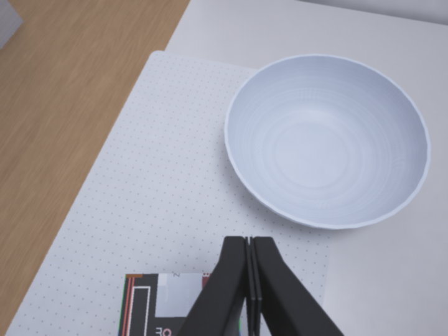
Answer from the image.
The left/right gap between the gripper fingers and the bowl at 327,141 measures 10.6 centimetres to the right.
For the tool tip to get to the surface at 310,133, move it 8.7 centimetres to the right, 2.0 centimetres up and 22.3 centimetres forward.
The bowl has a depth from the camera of 33.6 centimetres.
